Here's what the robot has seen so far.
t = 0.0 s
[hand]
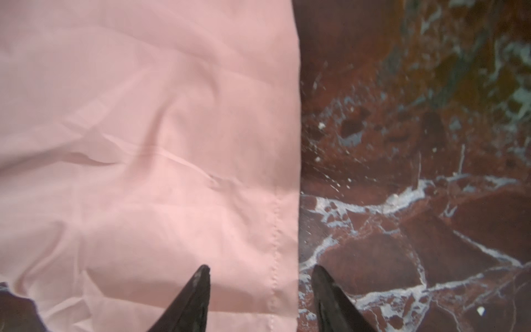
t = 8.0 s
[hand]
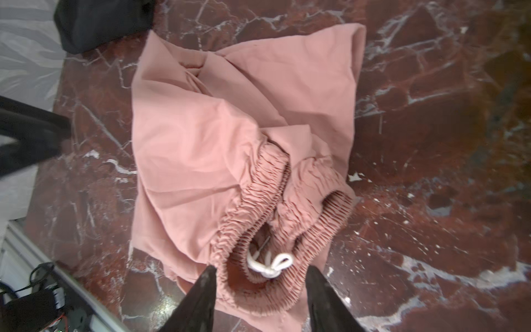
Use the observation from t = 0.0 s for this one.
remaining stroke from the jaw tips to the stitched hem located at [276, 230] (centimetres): 6
